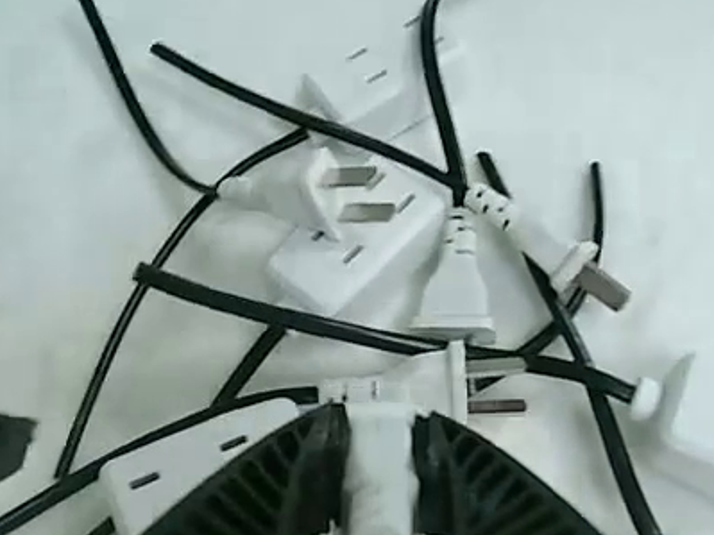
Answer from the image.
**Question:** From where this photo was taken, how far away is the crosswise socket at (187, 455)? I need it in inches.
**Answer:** The camera is 7.4 in from the crosswise socket at (187, 455).

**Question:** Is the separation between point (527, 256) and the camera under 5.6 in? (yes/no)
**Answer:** no

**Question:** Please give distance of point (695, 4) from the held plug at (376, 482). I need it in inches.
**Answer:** Roughly 9.5 in in a straight line.

